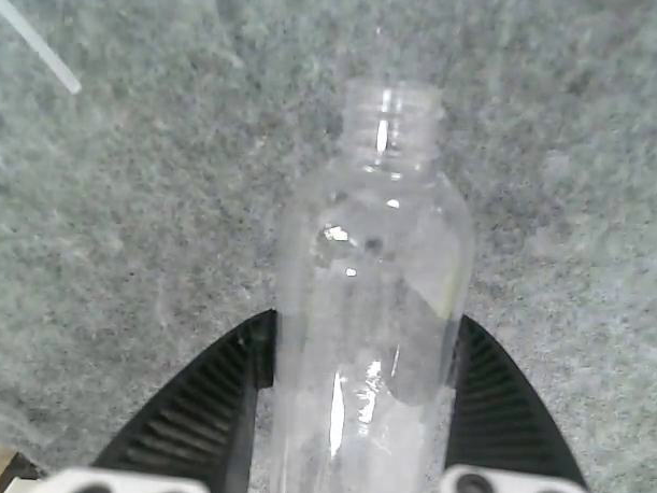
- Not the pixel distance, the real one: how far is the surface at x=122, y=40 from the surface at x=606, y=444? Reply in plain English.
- It comes to 21 centimetres.
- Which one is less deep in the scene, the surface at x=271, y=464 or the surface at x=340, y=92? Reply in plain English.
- Going with the surface at x=340, y=92.
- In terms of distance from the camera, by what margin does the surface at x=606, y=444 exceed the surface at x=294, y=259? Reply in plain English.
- Around 5 centimetres deeper.
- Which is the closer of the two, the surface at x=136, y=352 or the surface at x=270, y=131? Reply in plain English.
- The surface at x=270, y=131 is closer to the camera.
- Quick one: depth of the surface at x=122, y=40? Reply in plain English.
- The depth is 12 centimetres.
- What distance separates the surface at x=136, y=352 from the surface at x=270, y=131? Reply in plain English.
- Just about 8 centimetres.
